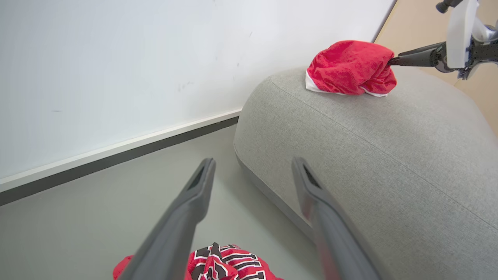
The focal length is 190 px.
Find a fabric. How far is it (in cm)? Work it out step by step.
Pixel: (350, 71)
Opposite edges: (310, 65), (391, 70)
Apparent size = √((391 - 310)² + (70 - 65)²) = 81 px
Real size ≈ 15.3 cm
Depth = focal length · real size / apparent size = 190 · 15.3 / 81 = 35.9 cm
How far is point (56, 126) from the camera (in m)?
0.382
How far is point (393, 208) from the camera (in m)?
0.288
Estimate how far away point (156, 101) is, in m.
0.514
